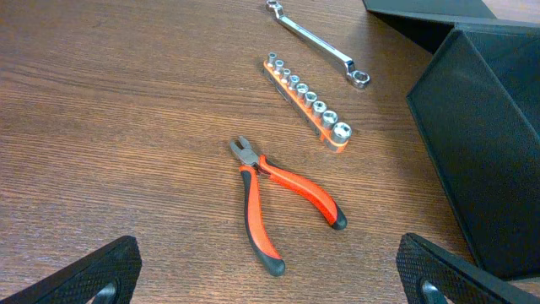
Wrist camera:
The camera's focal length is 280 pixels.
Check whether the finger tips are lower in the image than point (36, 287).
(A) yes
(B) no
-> B
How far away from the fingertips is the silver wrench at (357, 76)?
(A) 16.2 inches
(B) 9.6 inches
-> B
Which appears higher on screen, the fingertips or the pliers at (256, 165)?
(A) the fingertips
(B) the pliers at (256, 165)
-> B
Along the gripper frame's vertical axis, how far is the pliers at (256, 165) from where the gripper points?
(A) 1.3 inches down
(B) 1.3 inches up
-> A
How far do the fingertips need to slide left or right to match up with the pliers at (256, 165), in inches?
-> 0.4 inches to the left
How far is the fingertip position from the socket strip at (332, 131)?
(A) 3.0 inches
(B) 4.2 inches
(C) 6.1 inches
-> C
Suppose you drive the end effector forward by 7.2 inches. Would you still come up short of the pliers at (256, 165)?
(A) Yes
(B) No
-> B
